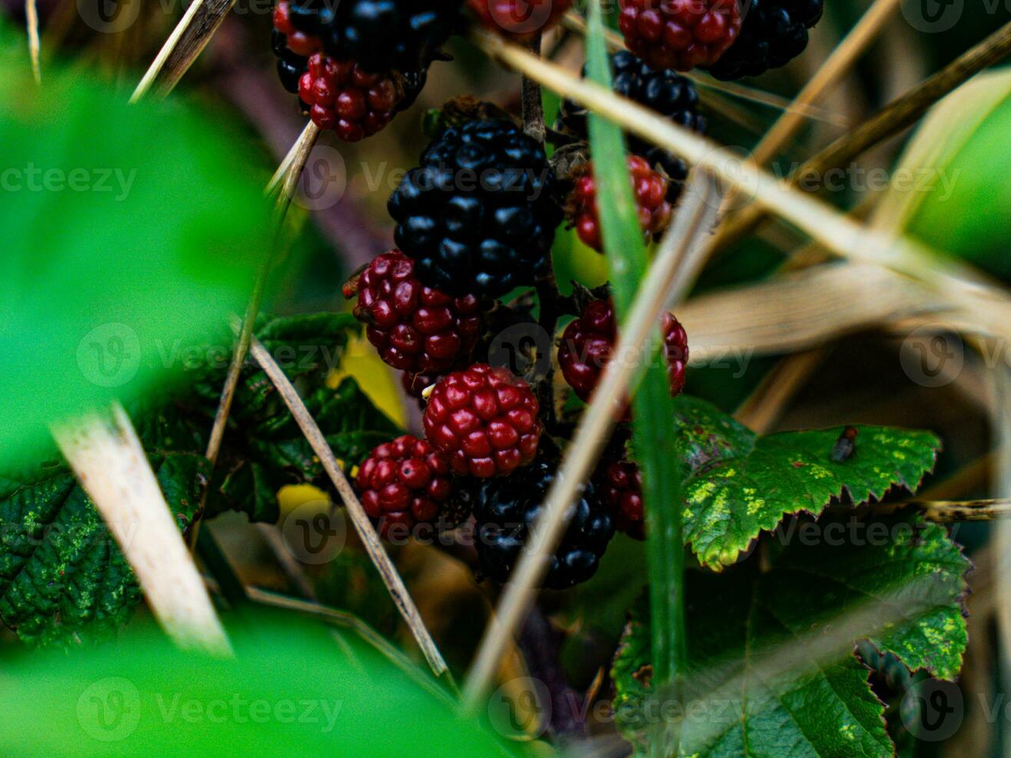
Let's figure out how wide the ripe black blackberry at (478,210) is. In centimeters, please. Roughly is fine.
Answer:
roughly 2 centimeters
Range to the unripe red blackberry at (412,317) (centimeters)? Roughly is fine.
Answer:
I'd estimate 14 centimeters.
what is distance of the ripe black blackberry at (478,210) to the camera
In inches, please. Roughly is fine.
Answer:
Looks like 5 inches.
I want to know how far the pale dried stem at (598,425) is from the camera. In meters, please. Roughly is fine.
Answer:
I'd say 0.12 meters.
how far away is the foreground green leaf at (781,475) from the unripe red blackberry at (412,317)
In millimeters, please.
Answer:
~52 millimeters
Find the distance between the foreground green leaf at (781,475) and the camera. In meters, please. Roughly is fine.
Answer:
0.15 meters.
